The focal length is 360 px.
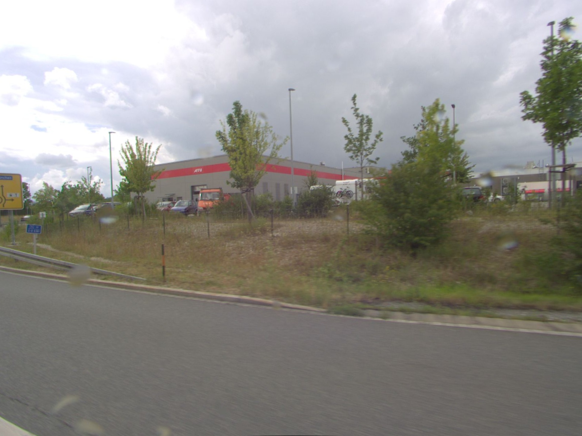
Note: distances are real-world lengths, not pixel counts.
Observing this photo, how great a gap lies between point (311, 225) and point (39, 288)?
975 centimetres

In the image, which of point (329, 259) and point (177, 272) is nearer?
point (177, 272)

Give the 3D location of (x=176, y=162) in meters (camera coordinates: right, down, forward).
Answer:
(-16.53, -7.62, 51.75)

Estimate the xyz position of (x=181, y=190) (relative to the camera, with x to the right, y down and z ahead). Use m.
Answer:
(-15.71, -3.77, 51.42)

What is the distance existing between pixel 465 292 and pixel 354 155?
1057cm

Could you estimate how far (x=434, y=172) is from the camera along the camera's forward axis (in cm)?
1033

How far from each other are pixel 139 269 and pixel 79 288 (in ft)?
6.29

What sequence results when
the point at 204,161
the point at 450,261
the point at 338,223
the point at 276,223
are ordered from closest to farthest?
the point at 450,261 → the point at 338,223 → the point at 276,223 → the point at 204,161

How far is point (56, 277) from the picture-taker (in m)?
10.1

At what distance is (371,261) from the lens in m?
10.2

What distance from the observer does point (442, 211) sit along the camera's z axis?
9844mm

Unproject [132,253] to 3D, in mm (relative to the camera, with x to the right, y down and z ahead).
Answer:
(-6285, 1345, 14173)

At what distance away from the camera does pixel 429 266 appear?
9.56 m

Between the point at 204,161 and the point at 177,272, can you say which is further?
the point at 204,161

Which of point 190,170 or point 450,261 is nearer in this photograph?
point 450,261

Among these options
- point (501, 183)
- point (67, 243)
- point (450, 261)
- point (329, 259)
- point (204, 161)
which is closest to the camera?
point (450, 261)

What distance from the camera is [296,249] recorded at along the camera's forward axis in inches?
482

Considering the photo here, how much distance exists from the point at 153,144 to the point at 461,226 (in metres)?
16.3

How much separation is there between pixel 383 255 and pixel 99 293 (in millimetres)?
7608

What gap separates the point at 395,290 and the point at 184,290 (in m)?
4.66

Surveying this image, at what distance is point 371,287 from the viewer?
755 centimetres

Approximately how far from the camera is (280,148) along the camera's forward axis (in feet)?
52.1

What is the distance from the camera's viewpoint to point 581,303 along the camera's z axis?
636 cm
